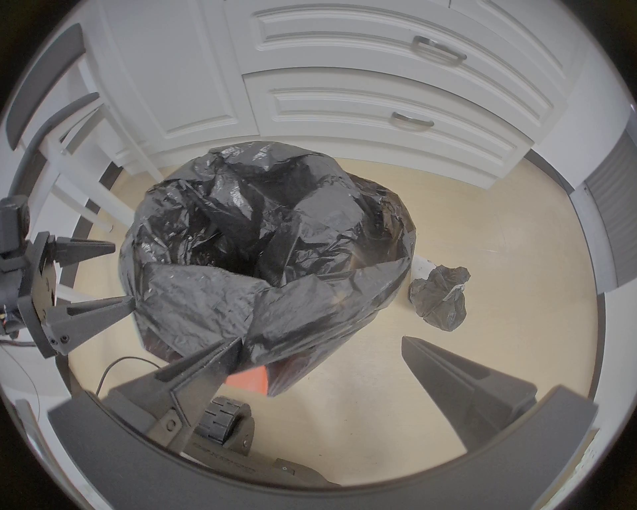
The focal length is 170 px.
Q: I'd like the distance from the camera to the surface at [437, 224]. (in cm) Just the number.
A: 40.4
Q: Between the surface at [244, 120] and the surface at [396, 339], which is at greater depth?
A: surface at [244, 120]
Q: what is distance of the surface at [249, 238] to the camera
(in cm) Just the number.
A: 23.4
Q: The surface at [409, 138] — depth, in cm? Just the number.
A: 36.9
